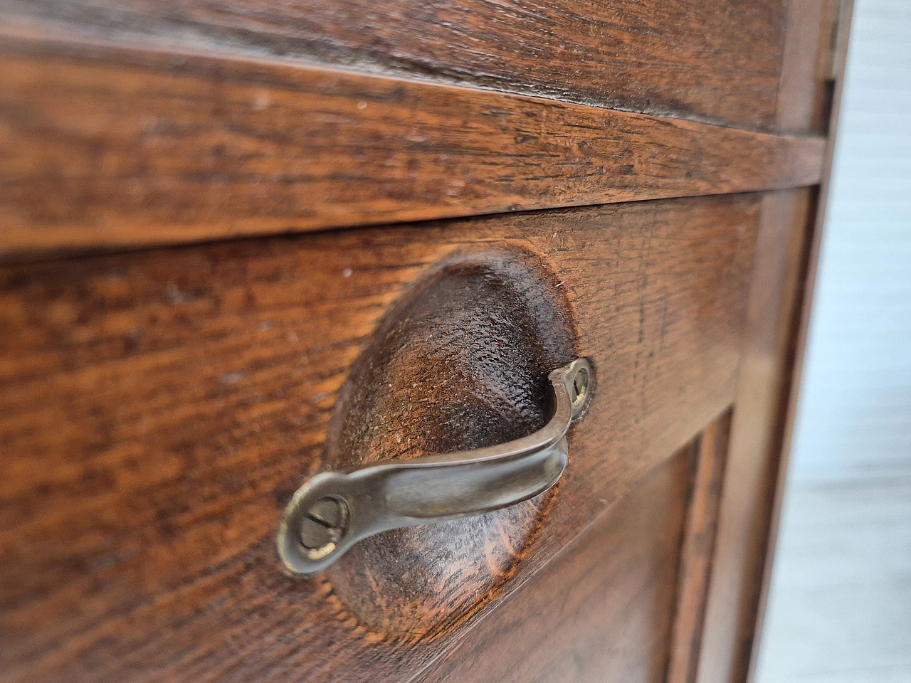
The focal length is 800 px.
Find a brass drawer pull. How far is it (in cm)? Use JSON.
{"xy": [428, 484], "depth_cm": 12.7}
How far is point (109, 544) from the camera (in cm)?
10.2
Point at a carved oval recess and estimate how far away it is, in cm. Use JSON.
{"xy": [445, 408], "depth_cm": 16.7}
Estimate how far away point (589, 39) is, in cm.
15.9
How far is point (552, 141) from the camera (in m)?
0.148
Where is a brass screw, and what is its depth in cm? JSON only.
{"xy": [324, 524], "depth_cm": 12.5}
